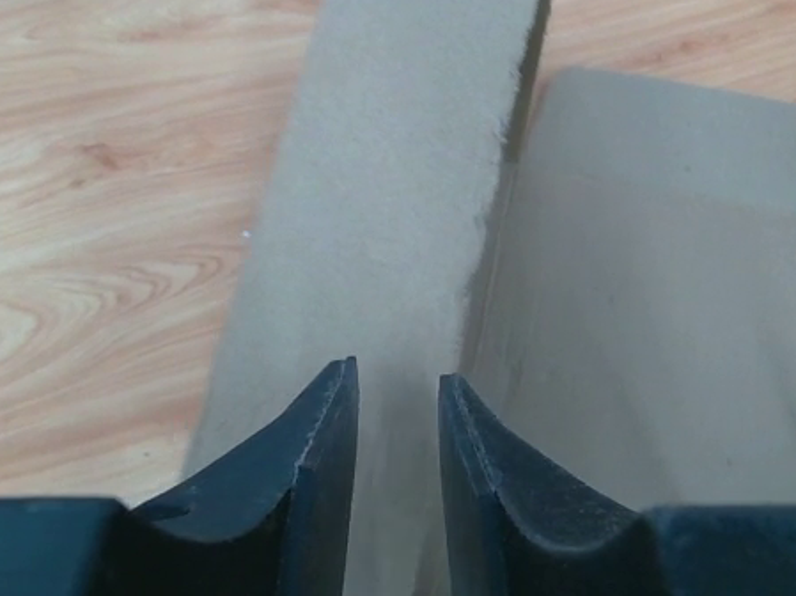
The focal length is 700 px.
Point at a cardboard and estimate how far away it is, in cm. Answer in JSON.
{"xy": [360, 268], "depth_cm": 17.8}
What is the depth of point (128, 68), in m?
0.40
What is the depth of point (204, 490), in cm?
8.1
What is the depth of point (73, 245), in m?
0.38
